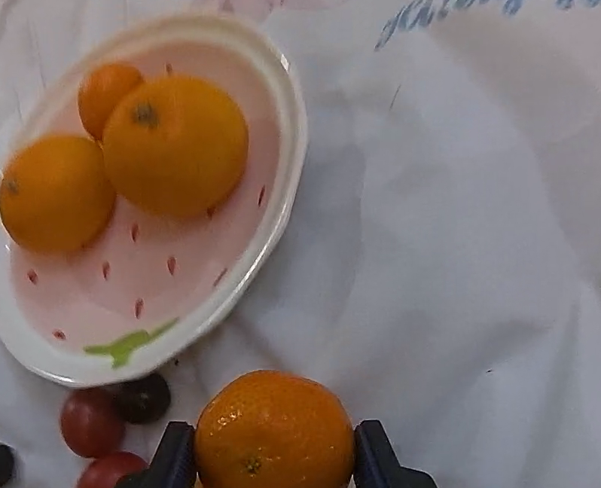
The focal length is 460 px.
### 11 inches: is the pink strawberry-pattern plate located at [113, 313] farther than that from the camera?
Nope

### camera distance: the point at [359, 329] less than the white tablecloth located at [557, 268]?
Nope

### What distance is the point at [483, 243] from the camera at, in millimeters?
Approximately 149 millimeters

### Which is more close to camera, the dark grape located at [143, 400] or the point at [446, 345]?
The point at [446, 345]

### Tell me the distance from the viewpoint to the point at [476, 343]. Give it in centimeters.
Approximately 14.1 centimeters

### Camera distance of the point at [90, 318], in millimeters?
Approximately 210 millimeters

